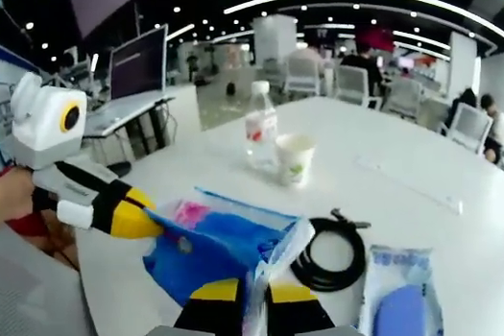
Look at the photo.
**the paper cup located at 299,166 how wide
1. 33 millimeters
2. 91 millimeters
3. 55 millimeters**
3

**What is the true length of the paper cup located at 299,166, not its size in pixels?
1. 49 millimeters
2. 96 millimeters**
2

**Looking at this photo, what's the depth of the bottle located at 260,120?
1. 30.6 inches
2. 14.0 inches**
2

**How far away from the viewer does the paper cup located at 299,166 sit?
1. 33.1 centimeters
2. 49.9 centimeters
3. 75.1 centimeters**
1

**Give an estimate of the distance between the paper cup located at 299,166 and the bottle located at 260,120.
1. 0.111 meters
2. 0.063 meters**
1

